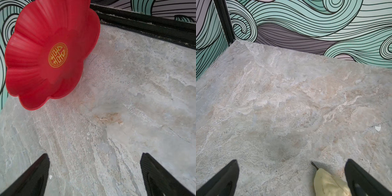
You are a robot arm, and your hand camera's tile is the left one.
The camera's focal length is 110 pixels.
Input: How much more must the gripper move forward for its fingers to be level with the red flower-shaped fruit bowl located at [35, 67]? No need to be exact.
Output: 234 millimeters
Input: left or right for the red flower-shaped fruit bowl located at [35, 67]
Output: left
